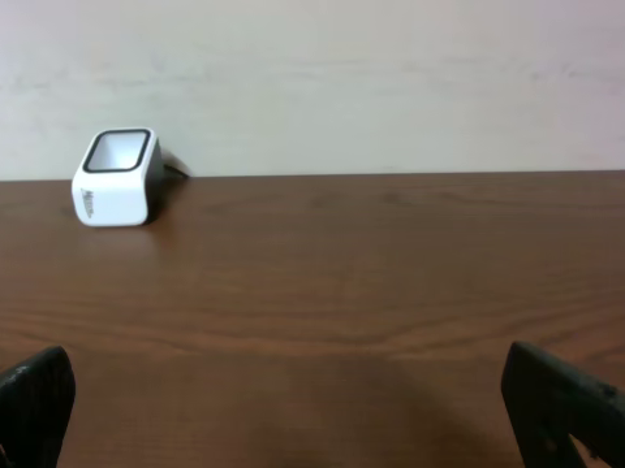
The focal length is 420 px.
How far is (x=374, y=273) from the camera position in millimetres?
395

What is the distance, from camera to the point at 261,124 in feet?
1.84

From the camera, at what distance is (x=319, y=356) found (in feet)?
1.02

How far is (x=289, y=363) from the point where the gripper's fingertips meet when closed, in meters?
0.22

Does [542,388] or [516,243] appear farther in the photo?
[516,243]

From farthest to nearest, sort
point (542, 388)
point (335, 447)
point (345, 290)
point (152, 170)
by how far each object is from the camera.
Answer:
point (152, 170) > point (345, 290) > point (335, 447) > point (542, 388)

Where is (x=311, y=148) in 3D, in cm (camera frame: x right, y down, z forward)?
(-0.2, -11.6, 57.7)

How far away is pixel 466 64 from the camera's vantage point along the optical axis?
1.720ft

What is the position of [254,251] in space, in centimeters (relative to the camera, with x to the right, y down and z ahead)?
(-6.0, 1.8, 43.1)

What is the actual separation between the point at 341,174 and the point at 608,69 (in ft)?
1.12

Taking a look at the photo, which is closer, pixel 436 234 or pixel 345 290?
pixel 345 290

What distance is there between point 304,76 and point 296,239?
221mm

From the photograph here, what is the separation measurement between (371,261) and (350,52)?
269 millimetres

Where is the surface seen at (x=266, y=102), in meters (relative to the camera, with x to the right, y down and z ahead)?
(-0.061, -0.172, 0.546)

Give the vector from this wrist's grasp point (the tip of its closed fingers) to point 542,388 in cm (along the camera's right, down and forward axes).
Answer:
(5.2, -0.4, -0.9)

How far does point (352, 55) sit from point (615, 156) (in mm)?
375

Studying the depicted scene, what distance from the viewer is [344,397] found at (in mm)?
281

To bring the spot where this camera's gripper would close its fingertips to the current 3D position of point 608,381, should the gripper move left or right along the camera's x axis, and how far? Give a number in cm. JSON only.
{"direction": "right", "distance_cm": 20.1}

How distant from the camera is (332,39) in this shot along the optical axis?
508 mm

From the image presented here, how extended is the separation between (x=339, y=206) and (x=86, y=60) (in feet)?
1.23

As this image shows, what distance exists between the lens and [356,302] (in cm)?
36.1

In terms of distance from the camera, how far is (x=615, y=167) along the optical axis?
0.59m

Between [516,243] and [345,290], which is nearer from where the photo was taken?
[345,290]

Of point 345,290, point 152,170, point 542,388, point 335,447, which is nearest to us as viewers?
point 542,388

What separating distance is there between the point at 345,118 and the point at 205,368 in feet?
1.23

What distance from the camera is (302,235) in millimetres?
454

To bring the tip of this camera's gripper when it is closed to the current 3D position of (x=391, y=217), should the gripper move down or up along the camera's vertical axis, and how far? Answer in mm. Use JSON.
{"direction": "up", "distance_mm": 53}
